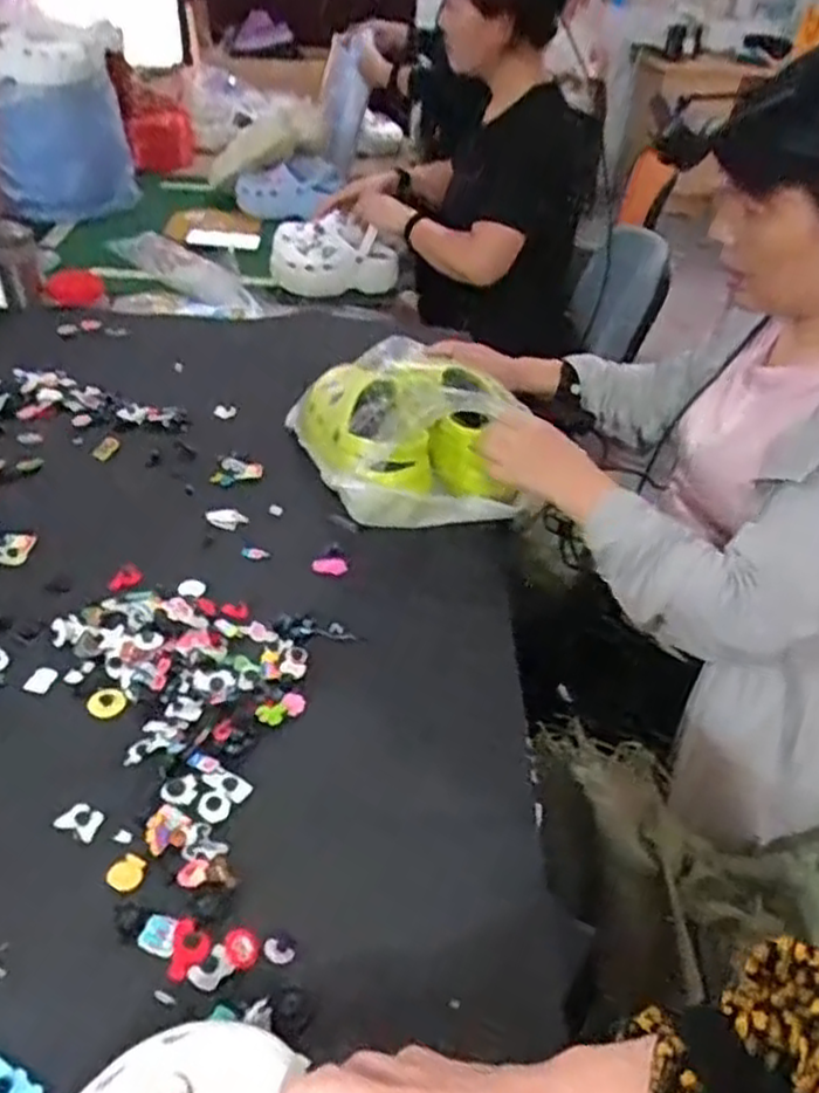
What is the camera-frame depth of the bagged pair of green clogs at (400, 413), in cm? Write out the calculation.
Edge pixels: (296, 402), (514, 402)
Physical size parallel to the image plane ≈ 26.4 cm
Size in pixels = 514 − 296 = 218 px
Focal length ≈ 880 px
Depth = focal length × physical size ÷ size in pixels = 880 × 26.4 ÷ 218 = 106.6 cm
